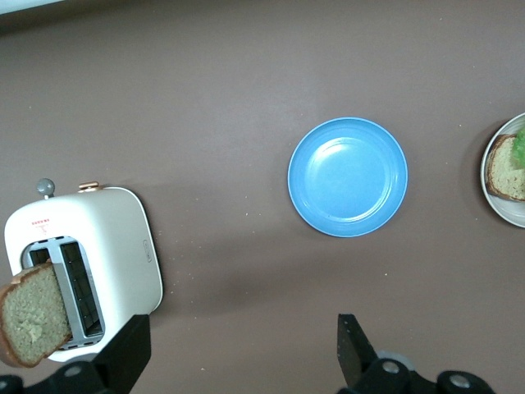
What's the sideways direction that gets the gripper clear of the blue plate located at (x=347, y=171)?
Left.
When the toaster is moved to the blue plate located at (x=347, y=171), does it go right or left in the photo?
Right.
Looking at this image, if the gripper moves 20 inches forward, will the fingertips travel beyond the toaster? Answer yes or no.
Yes.
